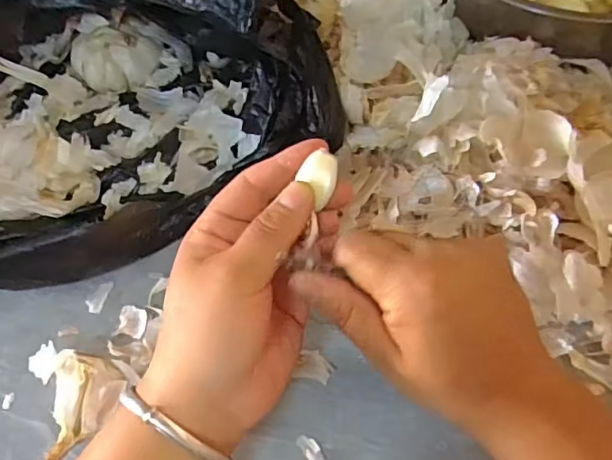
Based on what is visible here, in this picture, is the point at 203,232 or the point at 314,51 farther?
the point at 314,51

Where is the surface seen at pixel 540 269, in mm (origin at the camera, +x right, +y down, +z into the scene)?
(140, 23, 329)

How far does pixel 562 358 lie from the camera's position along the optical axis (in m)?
0.321

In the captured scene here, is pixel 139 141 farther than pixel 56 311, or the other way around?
pixel 139 141

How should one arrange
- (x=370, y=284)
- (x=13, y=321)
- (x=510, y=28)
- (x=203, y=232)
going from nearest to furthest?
(x=370, y=284), (x=203, y=232), (x=13, y=321), (x=510, y=28)

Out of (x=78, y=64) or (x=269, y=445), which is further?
(x=78, y=64)

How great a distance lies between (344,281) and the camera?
23.2cm

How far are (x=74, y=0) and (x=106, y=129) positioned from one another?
0.288 feet

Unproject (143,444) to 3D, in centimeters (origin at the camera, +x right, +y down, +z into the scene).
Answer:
(-6.5, 8.6, 22.0)

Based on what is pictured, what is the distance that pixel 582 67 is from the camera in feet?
1.266

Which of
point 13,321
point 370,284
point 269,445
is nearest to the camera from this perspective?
point 370,284

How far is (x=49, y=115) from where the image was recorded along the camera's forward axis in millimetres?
398

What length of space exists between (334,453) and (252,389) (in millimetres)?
86

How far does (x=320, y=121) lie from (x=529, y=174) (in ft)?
0.435

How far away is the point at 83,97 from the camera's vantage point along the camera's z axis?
0.412 meters

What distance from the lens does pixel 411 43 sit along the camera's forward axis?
367mm

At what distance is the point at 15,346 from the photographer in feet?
1.087

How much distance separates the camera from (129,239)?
13.14 inches

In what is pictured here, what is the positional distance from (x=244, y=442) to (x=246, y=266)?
0.125 m

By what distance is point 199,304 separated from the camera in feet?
0.741

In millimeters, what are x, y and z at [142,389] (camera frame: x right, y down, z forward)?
(-69, 67, 233)

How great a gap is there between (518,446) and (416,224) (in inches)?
6.26

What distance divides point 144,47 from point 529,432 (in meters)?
0.358
